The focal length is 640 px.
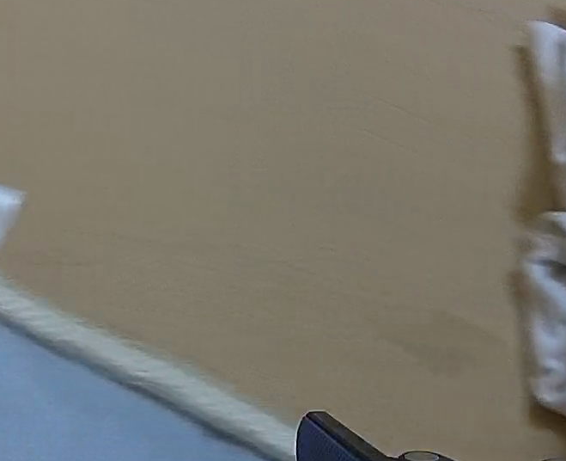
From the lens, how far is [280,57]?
31.7cm

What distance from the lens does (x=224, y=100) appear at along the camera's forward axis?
297mm

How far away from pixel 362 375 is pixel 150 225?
0.104 meters

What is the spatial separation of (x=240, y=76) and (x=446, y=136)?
10.6 cm

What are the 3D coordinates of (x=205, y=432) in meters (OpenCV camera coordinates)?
(-0.026, 0.072, 0.221)

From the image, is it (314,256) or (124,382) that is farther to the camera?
(314,256)

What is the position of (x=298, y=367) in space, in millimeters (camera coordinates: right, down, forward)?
(7, 52, 242)

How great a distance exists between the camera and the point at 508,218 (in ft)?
0.968

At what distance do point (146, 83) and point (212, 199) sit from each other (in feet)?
0.230

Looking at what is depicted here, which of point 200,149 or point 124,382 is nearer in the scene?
point 124,382

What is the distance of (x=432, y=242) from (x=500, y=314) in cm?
4.4

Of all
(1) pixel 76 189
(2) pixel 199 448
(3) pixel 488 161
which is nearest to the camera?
(2) pixel 199 448

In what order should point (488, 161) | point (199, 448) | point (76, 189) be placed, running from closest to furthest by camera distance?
point (199, 448) → point (76, 189) → point (488, 161)

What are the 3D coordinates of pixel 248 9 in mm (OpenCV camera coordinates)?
(-14, -118, 331)

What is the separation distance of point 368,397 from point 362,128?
0.127m

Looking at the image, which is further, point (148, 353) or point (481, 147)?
point (481, 147)

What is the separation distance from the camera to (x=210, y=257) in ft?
0.843

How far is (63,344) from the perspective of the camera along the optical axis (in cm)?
22.4

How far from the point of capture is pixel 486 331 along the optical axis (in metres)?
0.265

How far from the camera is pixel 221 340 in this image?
240 mm

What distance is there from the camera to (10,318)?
22.5 cm

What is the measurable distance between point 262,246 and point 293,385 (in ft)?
0.194

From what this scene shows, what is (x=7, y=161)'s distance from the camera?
0.855ft
